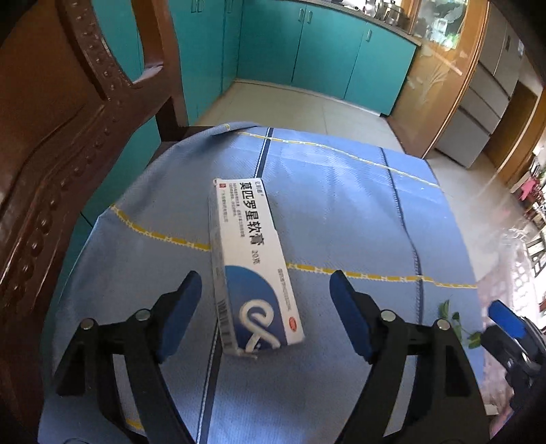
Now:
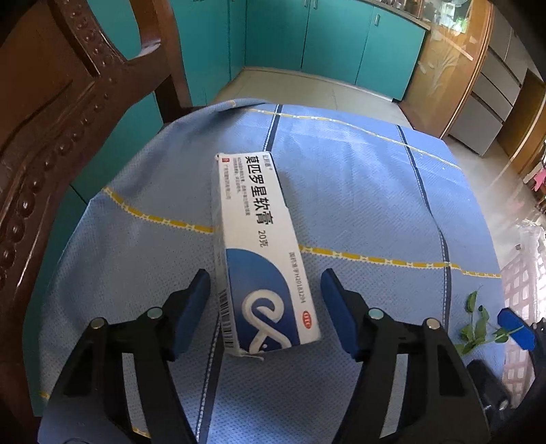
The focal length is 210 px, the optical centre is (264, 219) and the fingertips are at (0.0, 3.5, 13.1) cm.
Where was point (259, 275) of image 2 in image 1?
[253, 288]
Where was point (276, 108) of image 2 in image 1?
[267, 131]
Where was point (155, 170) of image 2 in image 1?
[157, 190]
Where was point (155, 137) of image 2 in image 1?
[157, 158]
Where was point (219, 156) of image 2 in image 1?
[217, 181]
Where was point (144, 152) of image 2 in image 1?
[147, 172]
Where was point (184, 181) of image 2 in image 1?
[183, 202]
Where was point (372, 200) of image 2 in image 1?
[351, 221]
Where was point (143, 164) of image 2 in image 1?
[146, 184]
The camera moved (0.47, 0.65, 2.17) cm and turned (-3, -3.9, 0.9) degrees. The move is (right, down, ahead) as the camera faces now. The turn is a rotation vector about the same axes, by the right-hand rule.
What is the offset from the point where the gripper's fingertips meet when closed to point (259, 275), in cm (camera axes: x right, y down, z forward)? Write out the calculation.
Match in image 1: (253, 288)
Lens distortion: small
Without the rotation = (253, 288) rotated by (3, 3.9, -0.9) degrees = (268, 276)
Disparity in x = 268 - 259 = 9 px, too small to triangulate
Depth ≈ 10.2 cm
Right of the camera = (x - centre x) * depth / focal length = (259 - 264) * 10.2 / 210 = -0.2 cm
Down from the camera = (y - centre y) * depth / focal length = (275 - 219) * 10.2 / 210 = 2.7 cm
Offset = (right, down, depth) - fingertips = (-0.2, 2.7, 10.2) - (0.0, 3.5, 13.1) = (-0.2, -0.8, -2.9) cm
Between the fingers? maybe
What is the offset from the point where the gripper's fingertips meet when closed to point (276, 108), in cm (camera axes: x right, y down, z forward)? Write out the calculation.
Match in image 1: (267, 131)
Lens distortion: too large to triangulate
Depth ≈ 22.3 cm
Right of the camera ≈ 1.5 cm
Down from the camera ≈ -13.2 cm
Offset = (right, down, depth) - fingertips = (1.5, -13.2, 22.3) - (0.0, 3.5, 13.1) = (1.5, -16.7, 9.2) cm
Between the fingers? no
